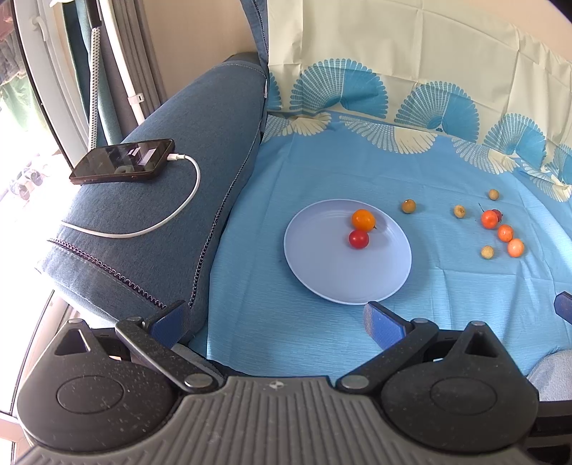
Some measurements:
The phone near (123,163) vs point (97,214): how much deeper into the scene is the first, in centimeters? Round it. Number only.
4
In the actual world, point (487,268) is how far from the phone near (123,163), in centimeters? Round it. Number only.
59
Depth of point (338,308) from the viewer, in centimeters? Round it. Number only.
34
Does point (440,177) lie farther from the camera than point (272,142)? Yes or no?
No
